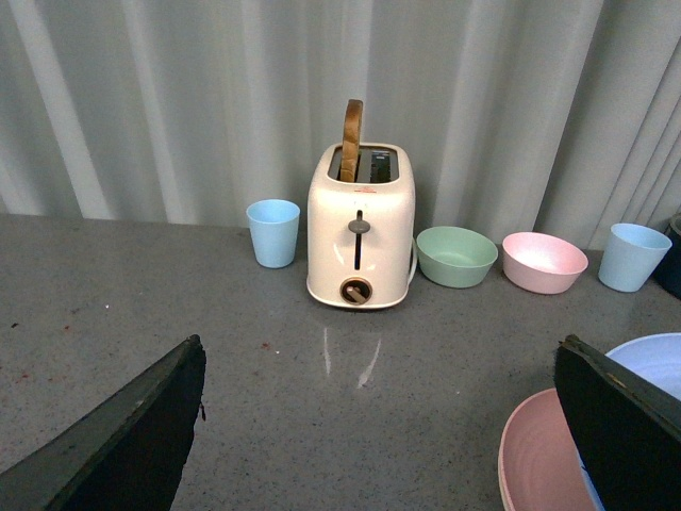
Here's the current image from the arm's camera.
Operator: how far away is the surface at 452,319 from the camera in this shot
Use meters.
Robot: 0.561 m
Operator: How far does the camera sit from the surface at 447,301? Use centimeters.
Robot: 59.6 cm
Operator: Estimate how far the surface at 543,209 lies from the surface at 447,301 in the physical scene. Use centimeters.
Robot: 28.8 cm
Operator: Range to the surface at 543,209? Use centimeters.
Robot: 73.7 cm
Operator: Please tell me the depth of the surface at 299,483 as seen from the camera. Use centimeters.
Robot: 36.0 cm
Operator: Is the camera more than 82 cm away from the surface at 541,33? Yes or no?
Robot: No
